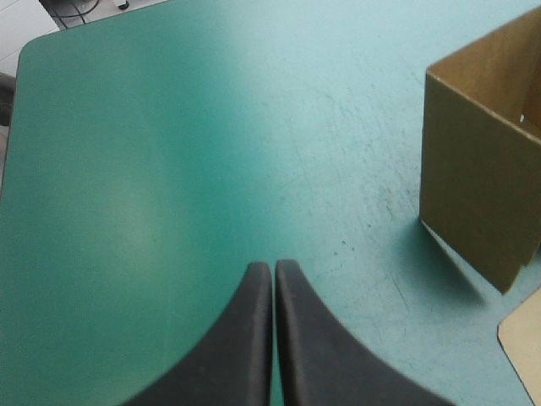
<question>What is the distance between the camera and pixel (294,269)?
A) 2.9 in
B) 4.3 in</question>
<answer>B</answer>
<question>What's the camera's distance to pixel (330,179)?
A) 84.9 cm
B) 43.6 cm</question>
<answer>B</answer>
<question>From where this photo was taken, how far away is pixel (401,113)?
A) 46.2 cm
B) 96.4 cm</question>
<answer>A</answer>
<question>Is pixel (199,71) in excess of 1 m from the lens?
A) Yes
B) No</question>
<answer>B</answer>
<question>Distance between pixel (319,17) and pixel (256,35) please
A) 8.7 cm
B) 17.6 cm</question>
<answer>A</answer>
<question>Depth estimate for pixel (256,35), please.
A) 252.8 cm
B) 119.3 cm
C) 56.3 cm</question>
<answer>C</answer>
